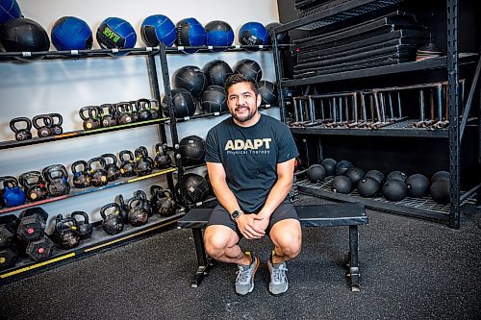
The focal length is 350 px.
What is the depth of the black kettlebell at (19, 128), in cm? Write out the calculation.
Opposite edges: (20, 117), (20, 140)
Physical span ≈ 17.9 cm
Apparent span = 140 - 117 = 23 px
Depth = focal length * physical span / apparent span = 350 * 17.9 / 23 = 272.4 cm
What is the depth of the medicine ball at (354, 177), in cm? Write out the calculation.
Opposite edges: (351, 181), (362, 170)
Physical span ≈ 15.4 cm
Apparent span = sqrt((362 - 351)^2 + (181 - 170)^2) = 16 px
Depth = focal length * physical span / apparent span = 350 * 15.4 / 16 = 336.9 cm
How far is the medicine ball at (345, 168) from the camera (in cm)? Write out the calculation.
Opposite edges: (336, 166), (353, 166)
Physical span ≈ 17.2 cm
Apparent span = 353 - 336 = 17 px
Depth = focal length * physical span / apparent span = 350 * 17.2 / 17 = 354.1 cm
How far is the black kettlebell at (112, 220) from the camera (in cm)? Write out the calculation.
Opposite edges: (112, 202), (112, 235)
Physical span ≈ 26.9 cm
Apparent span = 235 - 202 = 33 px
Depth = focal length * physical span / apparent span = 350 * 26.9 / 33 = 285.3 cm
